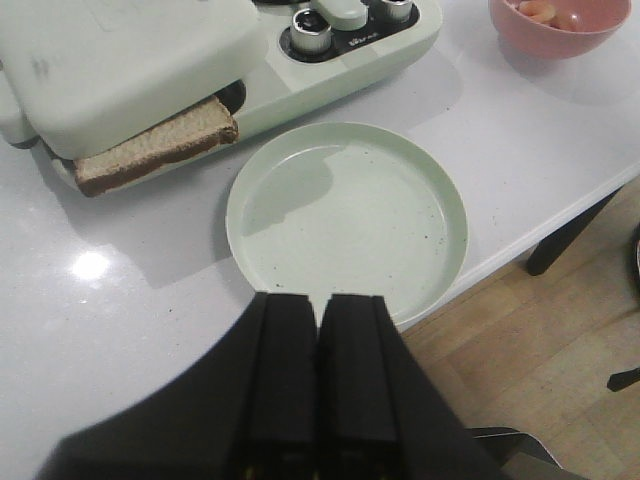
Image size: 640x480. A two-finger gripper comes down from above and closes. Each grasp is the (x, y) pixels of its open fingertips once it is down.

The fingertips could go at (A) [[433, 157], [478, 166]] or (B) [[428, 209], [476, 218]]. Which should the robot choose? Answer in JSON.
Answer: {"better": "B", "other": "misses"}

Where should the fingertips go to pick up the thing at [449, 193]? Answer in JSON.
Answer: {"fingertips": [[351, 158], [371, 118]]}

